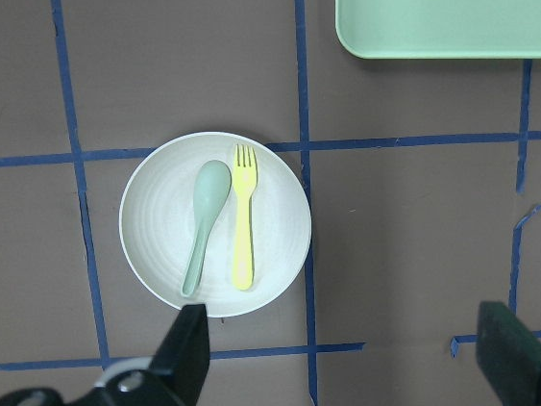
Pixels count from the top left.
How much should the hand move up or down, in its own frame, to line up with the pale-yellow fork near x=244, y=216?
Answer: 4.0 cm down.
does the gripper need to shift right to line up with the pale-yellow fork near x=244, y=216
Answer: no
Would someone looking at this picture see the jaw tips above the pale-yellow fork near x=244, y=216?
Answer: No.
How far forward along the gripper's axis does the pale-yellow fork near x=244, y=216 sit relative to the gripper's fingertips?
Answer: 31.8 cm forward.
